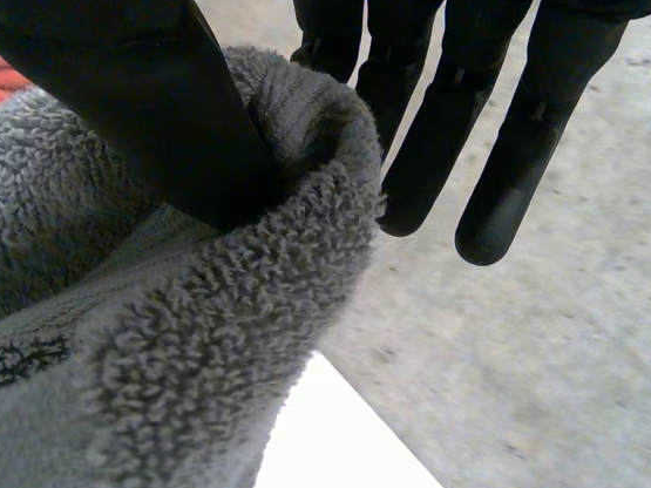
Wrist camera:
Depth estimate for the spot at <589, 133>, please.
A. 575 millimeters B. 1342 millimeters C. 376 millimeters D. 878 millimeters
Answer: A.
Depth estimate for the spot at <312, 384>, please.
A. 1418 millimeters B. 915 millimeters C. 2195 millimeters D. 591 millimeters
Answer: D.
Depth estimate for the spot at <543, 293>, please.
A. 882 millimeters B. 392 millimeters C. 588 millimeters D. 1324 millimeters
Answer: C.
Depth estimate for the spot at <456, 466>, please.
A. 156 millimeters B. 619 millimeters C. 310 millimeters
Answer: B.
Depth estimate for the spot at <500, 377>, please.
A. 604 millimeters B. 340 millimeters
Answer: A.
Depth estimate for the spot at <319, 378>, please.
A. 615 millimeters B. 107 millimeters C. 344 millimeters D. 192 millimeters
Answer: A.
